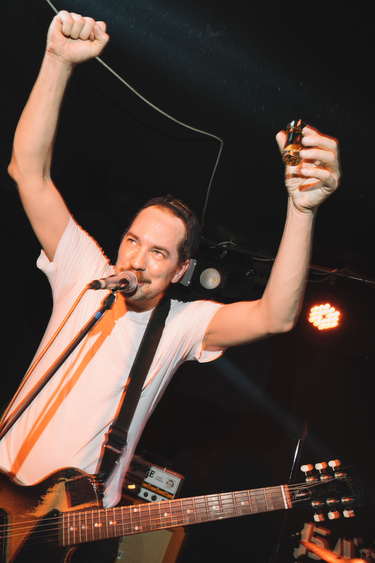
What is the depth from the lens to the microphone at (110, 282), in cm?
94.6
